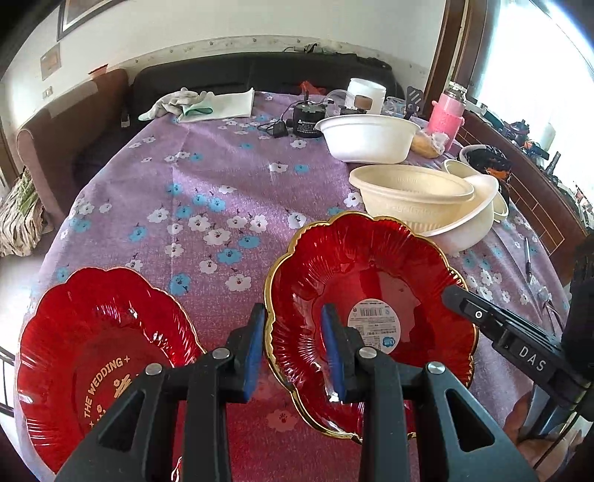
How far from the camera would you say the tilted white bowl at <463, 226> is, in cm? Answer 'none' if you can't see it.
16.6

Can the camera see the purple floral cloth right now? Write 1 for yes and 0 for no.
1

I want to know how far the pink bottle at <447, 111> is from the camera. I need it in cm. Answer 'none' if you can't see it.
37.8

Do you see a white cup anywhere? Write 1 for yes and 0 for no.
1

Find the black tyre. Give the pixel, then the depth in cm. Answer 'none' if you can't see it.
none

From where this photo was taken, how far away is the surface at <291, 308>, in cm?
13.1

If I drew a straight line from the surface at <343, 208> to the surface at <334, 315>, how long would it be, in cm?
18.2

